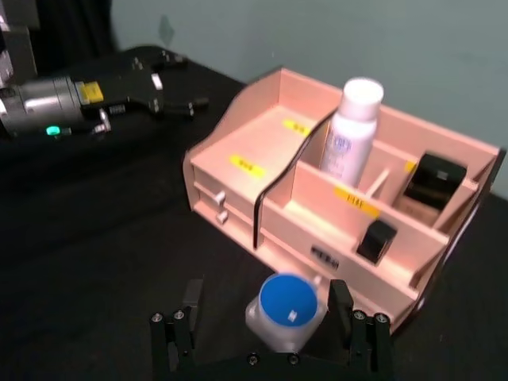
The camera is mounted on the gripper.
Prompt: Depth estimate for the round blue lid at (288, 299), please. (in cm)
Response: roughly 28 centimeters

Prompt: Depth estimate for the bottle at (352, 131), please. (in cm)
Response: roughly 29 centimeters

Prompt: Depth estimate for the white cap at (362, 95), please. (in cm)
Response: roughly 27 centimeters

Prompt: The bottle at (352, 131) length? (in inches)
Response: roughly 4 inches

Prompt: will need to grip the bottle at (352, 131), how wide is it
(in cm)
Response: roughly 4 centimeters

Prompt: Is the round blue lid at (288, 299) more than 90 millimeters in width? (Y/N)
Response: N

